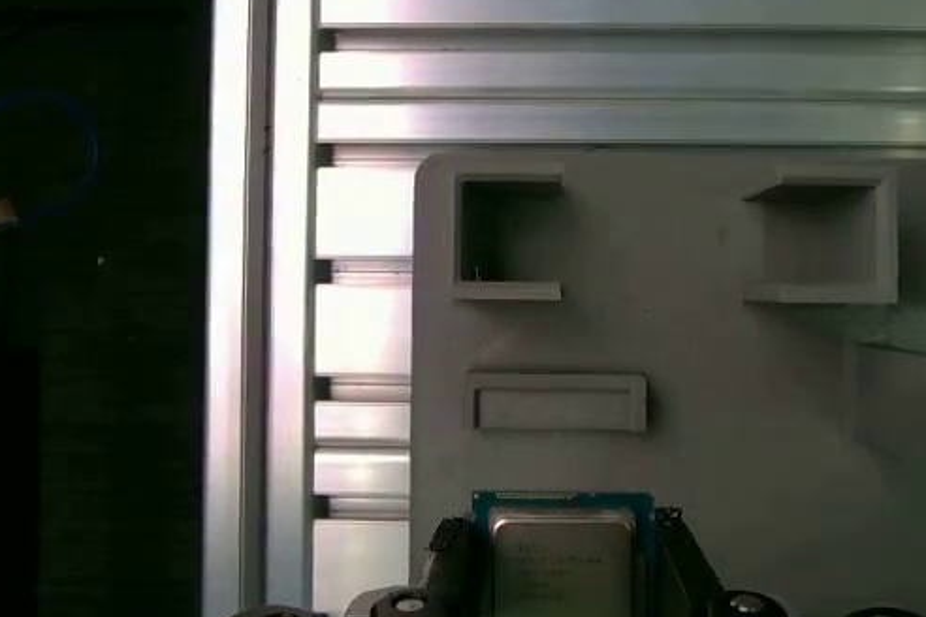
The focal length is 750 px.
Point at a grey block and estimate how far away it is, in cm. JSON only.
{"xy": [823, 217], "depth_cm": 24.1}
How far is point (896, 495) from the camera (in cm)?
24.2
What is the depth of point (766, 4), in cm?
25.4
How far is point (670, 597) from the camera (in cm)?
13.0
